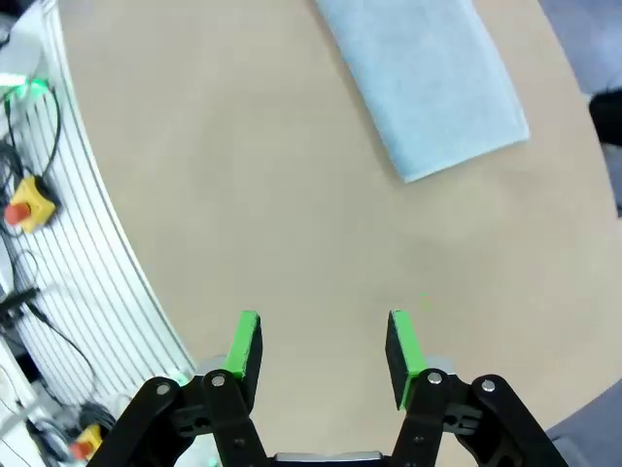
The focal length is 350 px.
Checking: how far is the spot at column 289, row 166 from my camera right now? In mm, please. about 365mm
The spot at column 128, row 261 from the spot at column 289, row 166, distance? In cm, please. about 35.8cm
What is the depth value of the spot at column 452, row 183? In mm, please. about 358mm
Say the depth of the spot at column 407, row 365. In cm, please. about 11.1cm
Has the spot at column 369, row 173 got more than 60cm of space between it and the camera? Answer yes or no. no
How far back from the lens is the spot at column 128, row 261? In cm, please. about 54.5cm
